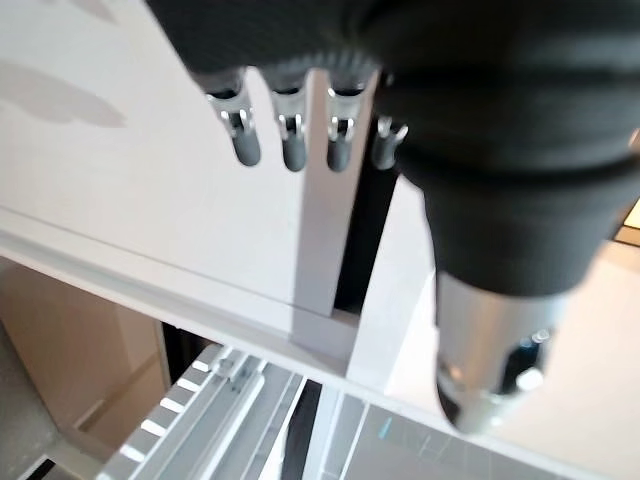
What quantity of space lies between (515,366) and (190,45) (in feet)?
0.345

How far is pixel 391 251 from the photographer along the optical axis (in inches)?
9.43

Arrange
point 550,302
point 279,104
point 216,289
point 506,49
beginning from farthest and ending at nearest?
point 216,289 → point 279,104 → point 550,302 → point 506,49

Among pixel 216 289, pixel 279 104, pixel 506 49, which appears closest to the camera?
pixel 506 49

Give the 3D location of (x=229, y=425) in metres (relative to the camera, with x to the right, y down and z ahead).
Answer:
(-0.109, 0.189, 0.355)

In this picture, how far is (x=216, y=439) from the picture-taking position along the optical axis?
0.340 meters

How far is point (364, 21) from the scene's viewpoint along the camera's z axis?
0.180 feet

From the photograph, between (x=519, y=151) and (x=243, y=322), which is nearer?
(x=519, y=151)

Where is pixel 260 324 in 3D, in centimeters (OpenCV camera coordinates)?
(-7.7, 7.8, 36.7)

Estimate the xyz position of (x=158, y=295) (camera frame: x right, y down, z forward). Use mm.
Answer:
(-211, 47, 398)

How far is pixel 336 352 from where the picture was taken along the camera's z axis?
1.141ft

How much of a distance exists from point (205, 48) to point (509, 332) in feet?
0.305

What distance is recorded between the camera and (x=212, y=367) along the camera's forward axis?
40.6 centimetres

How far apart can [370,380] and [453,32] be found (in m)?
0.323

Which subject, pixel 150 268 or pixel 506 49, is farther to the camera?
pixel 150 268

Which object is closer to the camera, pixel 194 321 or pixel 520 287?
pixel 520 287

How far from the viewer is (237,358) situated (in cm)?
41.8

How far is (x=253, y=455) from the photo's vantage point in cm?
34.2

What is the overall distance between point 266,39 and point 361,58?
21 mm

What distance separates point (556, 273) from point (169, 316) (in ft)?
1.343

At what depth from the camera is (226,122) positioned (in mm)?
143

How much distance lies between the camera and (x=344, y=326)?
326 mm

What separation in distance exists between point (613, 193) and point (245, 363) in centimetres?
42.5
